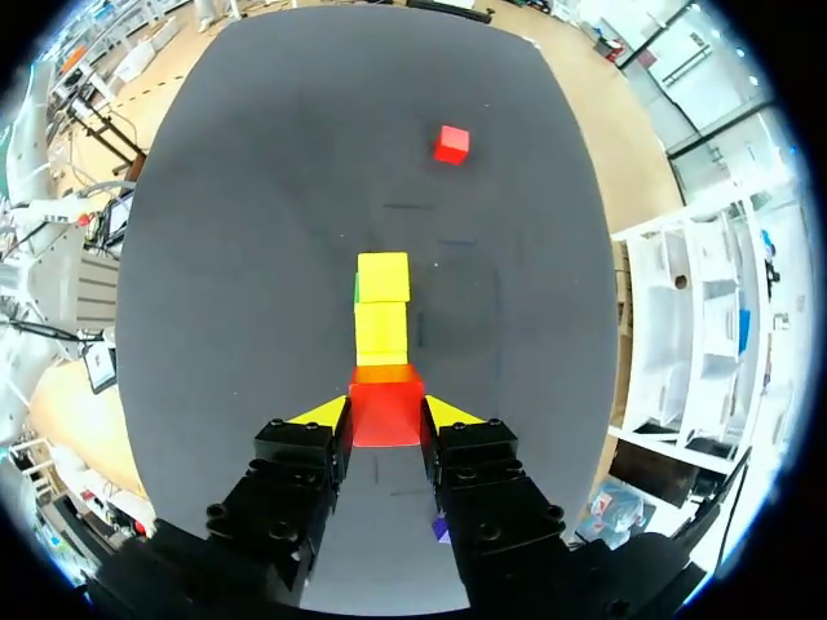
**Which statement about distance from the camera is false: the yellow cube at (383, 270) is nearer or the red cube at (455, 141) is nearer?**
The red cube is nearer.

**Suppose a sound pulse were emitted from the camera. Which would it hit sooner, the red cube at (455, 141) or the yellow cube at (383, 270)?**
The yellow cube.

